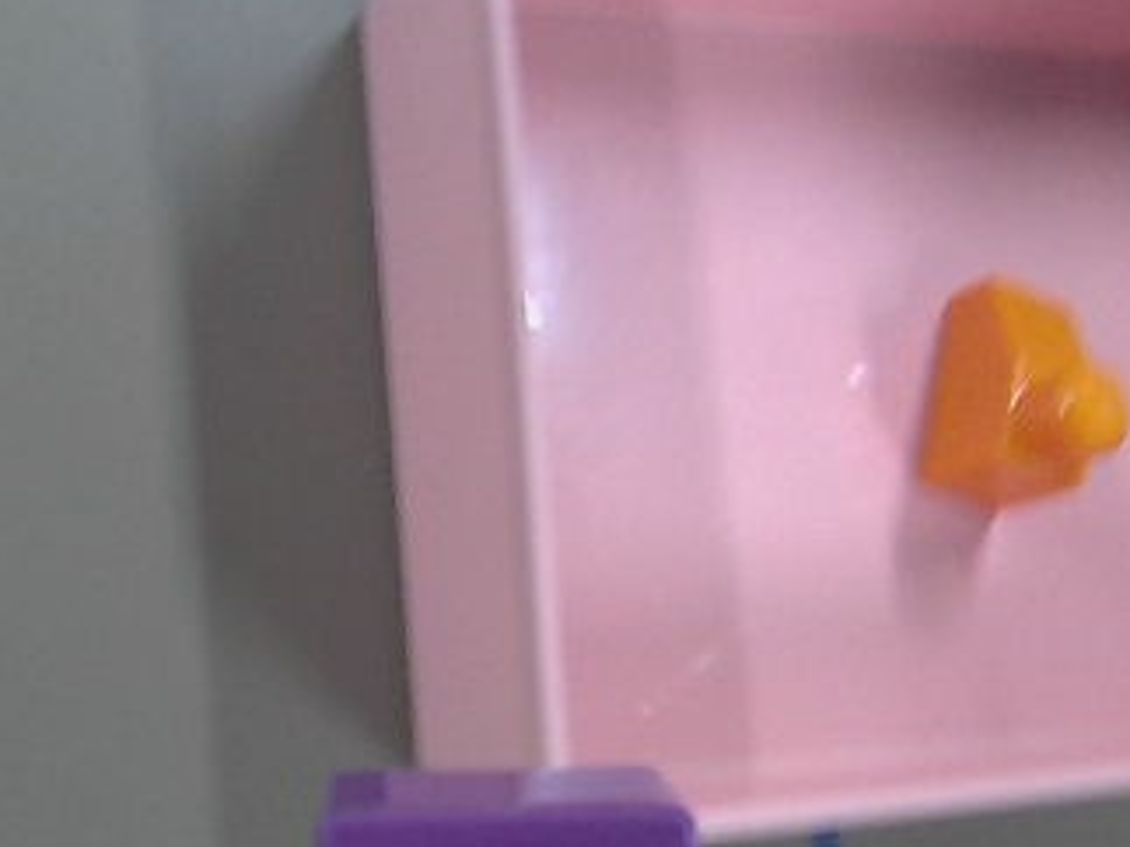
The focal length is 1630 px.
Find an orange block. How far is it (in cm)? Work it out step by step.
Pixel: (1026, 407)
Endpoints: (1016, 502), (1045, 297)
Size in the image = sqrt((1045 - 1016)^2 + (502 - 297)^2) = 207 px
Real size: about 6.0 cm
Depth = focal length * real size / size in the image = 1630 * 6.0 / 207 = 47.2 cm
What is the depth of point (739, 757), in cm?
46.4
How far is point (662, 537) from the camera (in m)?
0.461
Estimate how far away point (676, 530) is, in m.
0.463
